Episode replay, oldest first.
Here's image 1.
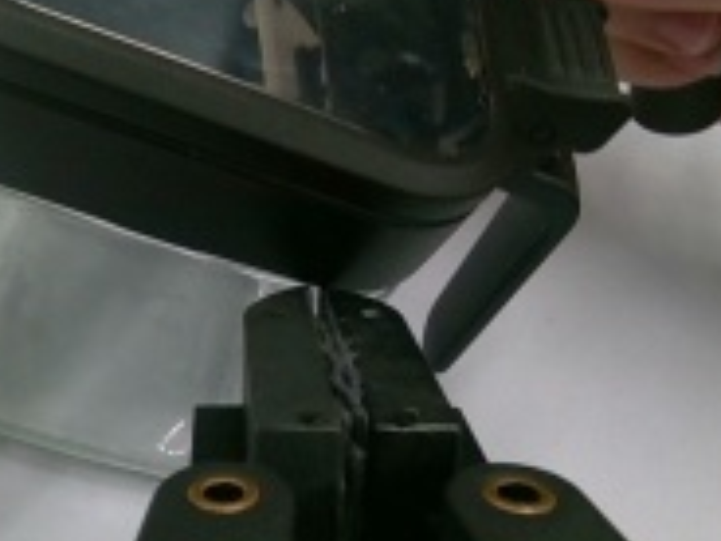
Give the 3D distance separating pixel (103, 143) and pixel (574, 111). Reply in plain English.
I get 0.066 meters.

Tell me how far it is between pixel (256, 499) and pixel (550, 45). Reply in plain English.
Around 0.087 meters.

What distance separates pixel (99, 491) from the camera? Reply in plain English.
Maybe 0.144 meters.

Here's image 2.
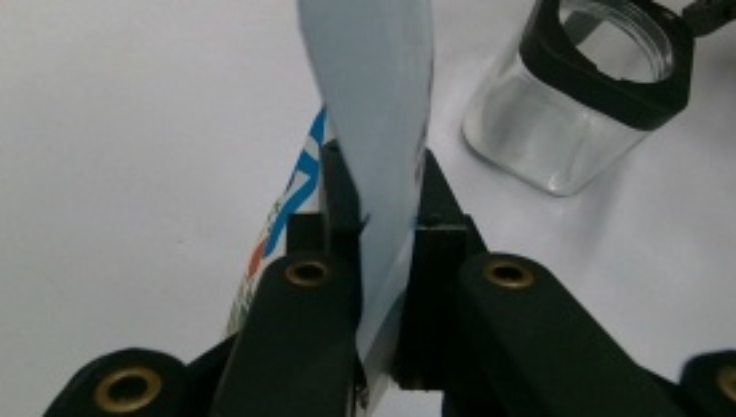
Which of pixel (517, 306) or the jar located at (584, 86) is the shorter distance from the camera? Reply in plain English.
It looks like pixel (517, 306) is nearer.

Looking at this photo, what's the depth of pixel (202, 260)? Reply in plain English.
Looks like 0.247 meters.

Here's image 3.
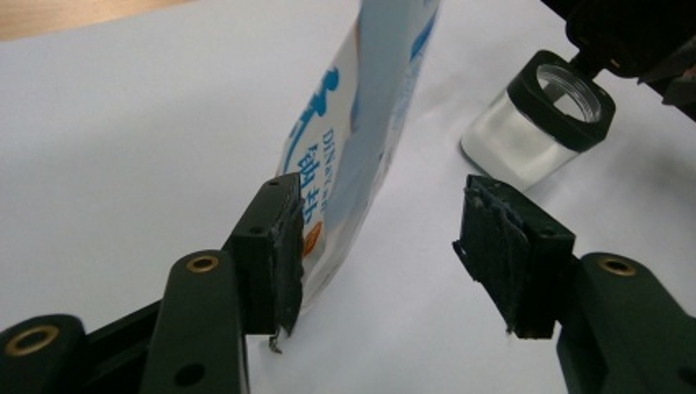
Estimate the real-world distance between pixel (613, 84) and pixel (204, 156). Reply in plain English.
About 0.525 meters apart.

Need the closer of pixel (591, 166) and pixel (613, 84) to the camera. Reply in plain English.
That's pixel (591, 166).

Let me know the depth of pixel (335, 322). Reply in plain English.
Looks like 0.205 meters.

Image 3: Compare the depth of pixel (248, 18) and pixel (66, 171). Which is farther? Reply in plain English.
The farther one is pixel (248, 18).

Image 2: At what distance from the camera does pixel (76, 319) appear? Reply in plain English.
Depth: 0.220 meters.

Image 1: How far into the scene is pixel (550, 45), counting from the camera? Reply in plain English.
That's 0.130 meters.

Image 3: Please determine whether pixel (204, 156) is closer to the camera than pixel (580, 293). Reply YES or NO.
NO.

